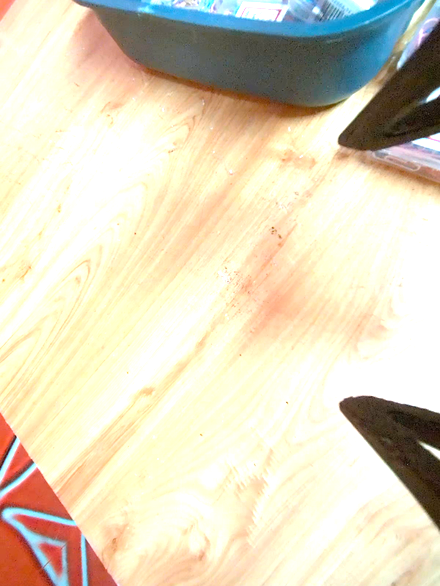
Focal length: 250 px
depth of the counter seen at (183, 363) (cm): 19.4
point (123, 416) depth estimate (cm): 20.3
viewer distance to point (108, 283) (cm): 21.6
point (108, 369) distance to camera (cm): 21.0
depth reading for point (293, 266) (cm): 17.9
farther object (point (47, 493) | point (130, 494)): point (47, 493)
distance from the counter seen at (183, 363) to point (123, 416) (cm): 6.4
